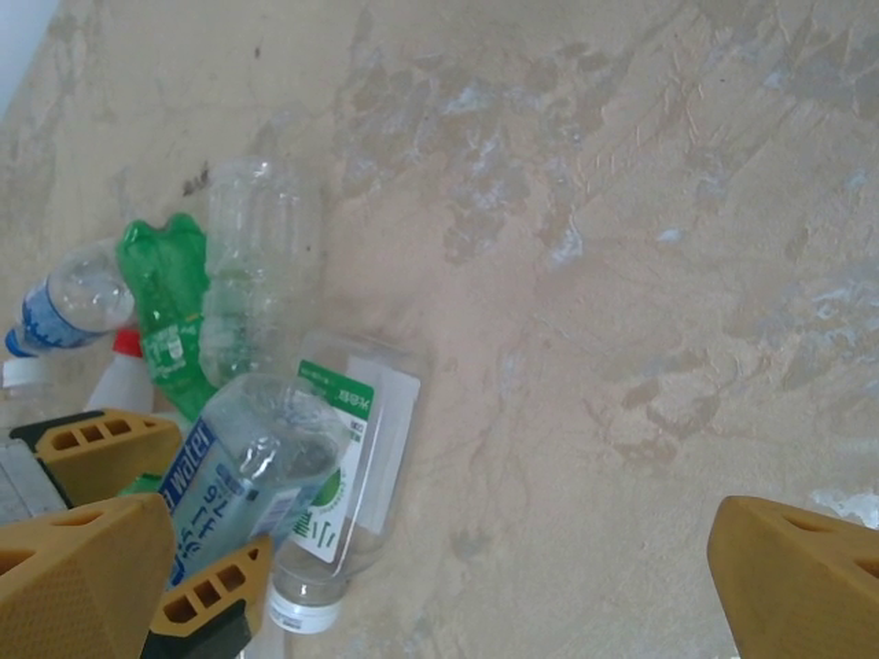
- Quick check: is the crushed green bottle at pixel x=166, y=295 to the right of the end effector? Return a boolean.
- False
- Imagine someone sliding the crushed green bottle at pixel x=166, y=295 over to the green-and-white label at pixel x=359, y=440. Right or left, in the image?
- Right
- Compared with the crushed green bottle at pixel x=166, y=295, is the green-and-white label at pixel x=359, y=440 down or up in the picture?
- Down
